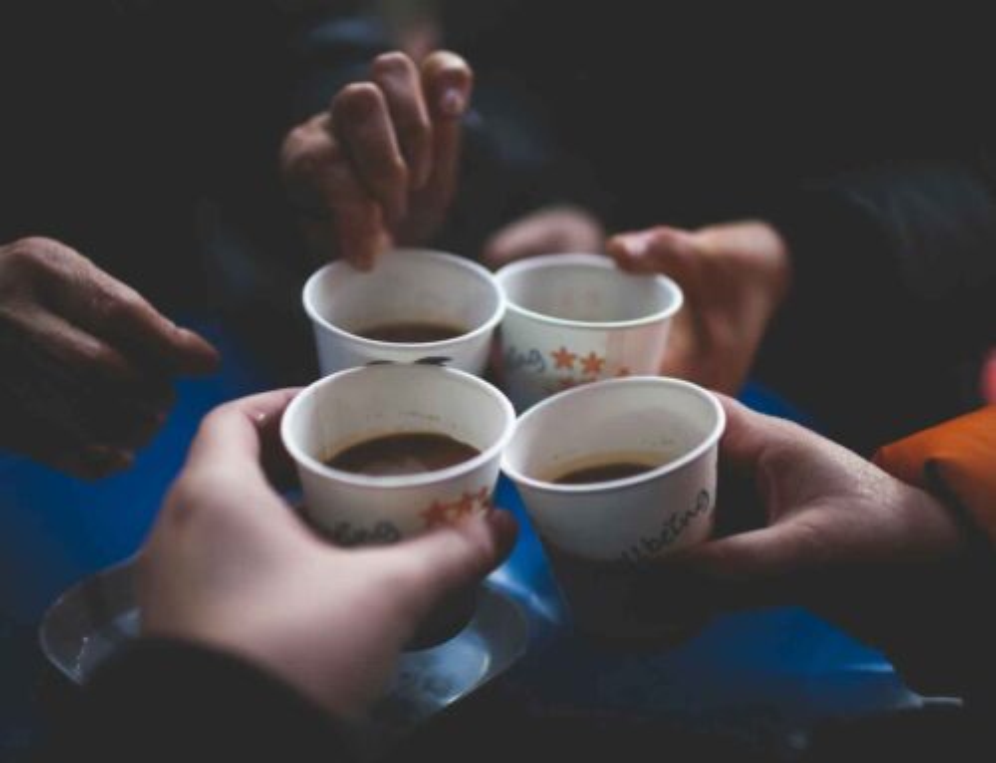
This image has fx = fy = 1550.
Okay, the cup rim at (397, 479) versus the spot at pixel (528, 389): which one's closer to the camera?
the cup rim at (397, 479)
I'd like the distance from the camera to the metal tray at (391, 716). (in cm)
50.1 cm
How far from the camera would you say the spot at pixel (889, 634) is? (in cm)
50.6 cm
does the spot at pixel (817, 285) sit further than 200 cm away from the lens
no
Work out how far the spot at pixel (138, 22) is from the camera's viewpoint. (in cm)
72.2 cm
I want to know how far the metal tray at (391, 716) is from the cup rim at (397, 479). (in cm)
9.6 cm
